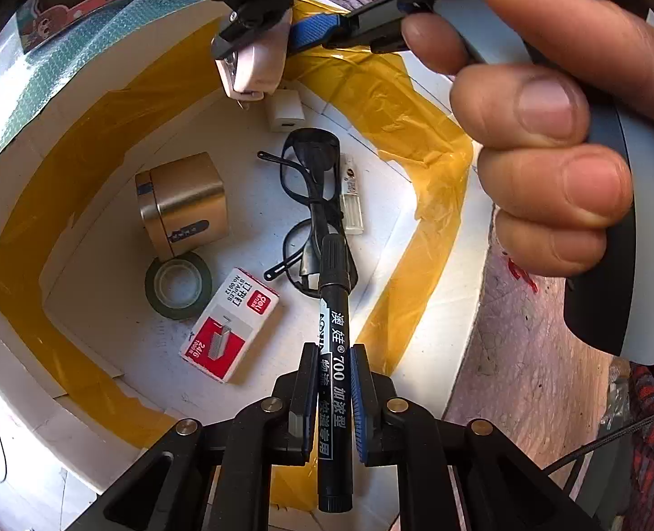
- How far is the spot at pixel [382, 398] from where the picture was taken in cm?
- 8 centimetres, roughly.
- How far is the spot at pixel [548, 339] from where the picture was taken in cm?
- 36 centimetres, roughly.
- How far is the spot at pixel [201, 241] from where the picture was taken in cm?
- 17 centimetres, roughly.
